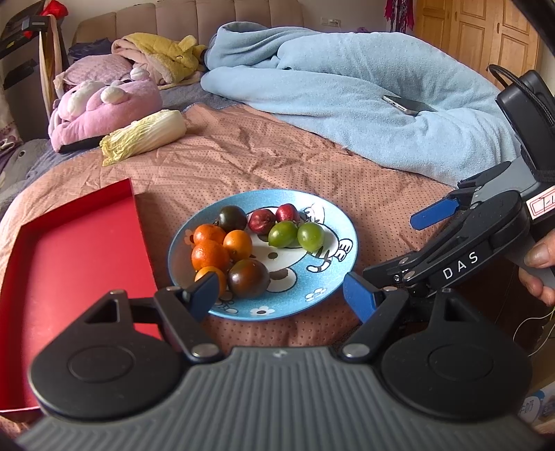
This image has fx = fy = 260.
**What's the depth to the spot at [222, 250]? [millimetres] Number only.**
247

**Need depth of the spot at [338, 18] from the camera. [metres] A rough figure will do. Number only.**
2.02

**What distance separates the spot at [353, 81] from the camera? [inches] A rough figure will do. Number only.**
18

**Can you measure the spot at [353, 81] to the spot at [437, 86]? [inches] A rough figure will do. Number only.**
8

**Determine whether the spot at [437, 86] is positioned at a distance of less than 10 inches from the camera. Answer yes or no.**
No.

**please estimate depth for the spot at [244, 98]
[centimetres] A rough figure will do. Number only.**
64

